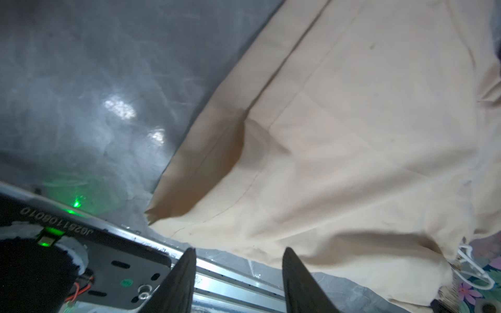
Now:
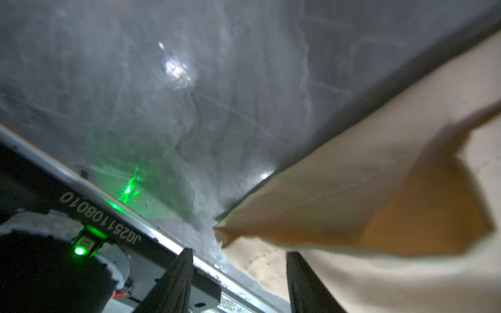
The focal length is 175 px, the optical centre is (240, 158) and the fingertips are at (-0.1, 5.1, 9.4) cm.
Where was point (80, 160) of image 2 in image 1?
[33, 180]
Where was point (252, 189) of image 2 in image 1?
[163, 170]
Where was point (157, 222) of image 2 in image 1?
[104, 215]
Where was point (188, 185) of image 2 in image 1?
[120, 178]
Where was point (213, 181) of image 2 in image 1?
[136, 171]
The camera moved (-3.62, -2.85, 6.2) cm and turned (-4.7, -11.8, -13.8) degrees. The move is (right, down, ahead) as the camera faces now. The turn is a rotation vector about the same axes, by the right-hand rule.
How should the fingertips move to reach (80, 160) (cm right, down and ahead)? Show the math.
In image 1: (33, 180)
Lens distortion: small
With the camera's turn undone = (33, 180) rotated by (4.7, 11.8, 13.8) degrees = (105, 126)
Parallax in y = 126 - 160 = -34 px
Pixels from centre = 126 - 158 = -32 px
Depth = (focal length × move down - pixels from centre × move ahead) / parallax = (175 × (-2.85) - (-32) × 6.2) / (-34) = (-498.75 - (-198.4)) / (-34) = -300.35 / (-34) = 8.8 cm
Right of the camera = (x - centre x) × depth / focal length = (80 - 240) × 8.8 / 175 = -8.0 cm
Down from the camera = (y - centre y) × depth / focal length = (160 - 158) × 8.8 / 175 = 0.1 cm
From the fingertips = (right, down, depth) - fingertips = (-8.0, 0.1, 8.8) - (-0.1, 5.1, 9.4) = (-7.9, -5.0, -0.6) cm
Would the fingertips close on that exact spot? no
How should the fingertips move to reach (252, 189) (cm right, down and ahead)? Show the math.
In image 1: (163, 170)
Lens distortion: small
With the camera's turn undone = (163, 170) rotated by (4.7, 11.8, 13.8) degrees = (204, 142)
Parallax in x = 204 - 252 = -48 px
Pixels from centre = 204 - 240 = -36 px
Depth = (focal length × move right - pixels from centre × move ahead) / parallax = (175 × (-3.62) - (-36) × 6.2) / (-48) = (-633.5 - (-223.2)) / (-48) = -410.3 / (-48) = 8.5 cm
Right of the camera = (x - centre x) × depth / focal length = (252 - 240) × 8.5 / 175 = 0.6 cm
Down from the camera = (y - centre y) × depth / focal length = (189 - 158) × 8.5 / 175 = 1.5 cm
From the fingertips = (right, down, depth) - fingertips = (0.6, 1.5, 8.5) - (-0.1, 5.1, 9.4) = (0.7, -3.6, -0.9) cm
Would the fingertips close on that exact spot? no
